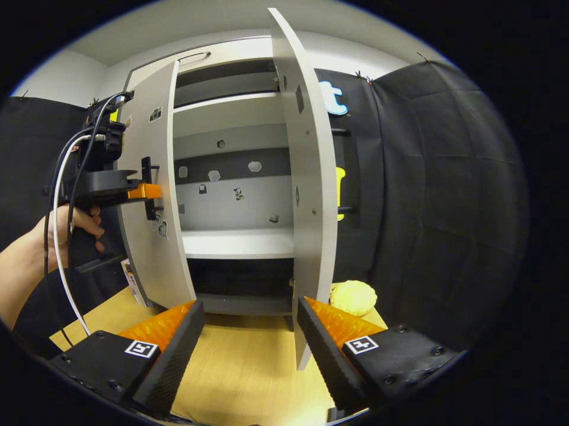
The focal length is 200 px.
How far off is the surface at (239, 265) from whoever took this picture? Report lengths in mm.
Approx. 732 mm
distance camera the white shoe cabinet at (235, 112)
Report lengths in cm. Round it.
Approx. 47 cm
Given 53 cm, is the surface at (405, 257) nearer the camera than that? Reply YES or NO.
NO
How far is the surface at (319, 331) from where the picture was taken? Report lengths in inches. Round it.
Approx. 4 in
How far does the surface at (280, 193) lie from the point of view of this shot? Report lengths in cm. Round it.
Approx. 70 cm
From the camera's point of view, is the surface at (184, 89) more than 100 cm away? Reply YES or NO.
NO
